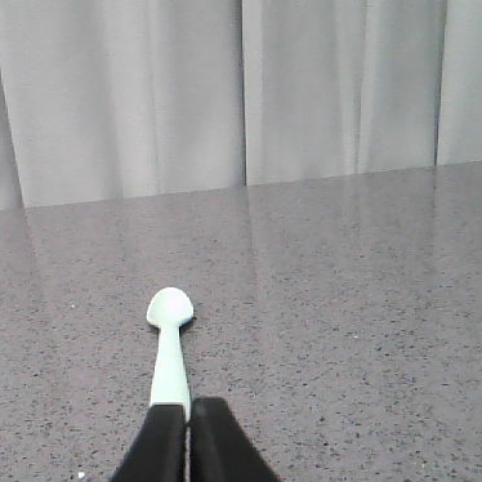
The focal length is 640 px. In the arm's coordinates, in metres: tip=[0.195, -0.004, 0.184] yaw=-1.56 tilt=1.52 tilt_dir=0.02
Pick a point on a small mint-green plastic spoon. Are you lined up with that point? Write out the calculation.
Small mint-green plastic spoon: pixel (170, 346)
Going straight down, the gripper lands: below the image
Offset right in the image: about -0.013 m
Offset up in the image: about 0.239 m
Image right, in the arm's axes = (cos(yaw), sin(yaw)) = (cos(-1.56), sin(-1.56)) = (0.011, -1.000)
Image up, in the arm's axes = (-sin(yaw), cos(yaw)) = (1.000, 0.011)
Move = offset right * image right + offset up * image up = -0.013 * (0.011, -1.000) + 0.239 * (1.000, 0.011) = (0.239, 0.016) m
New position = tip + move = (0.195, -0.004) + (0.239, 0.016) = (0.434, 0.012) m
Length of the move = sqrt(0.239^2 + 0.016^2) = 0.240 m
Lined up (within 0.02 m)? 0.240 >= 0.02, so no
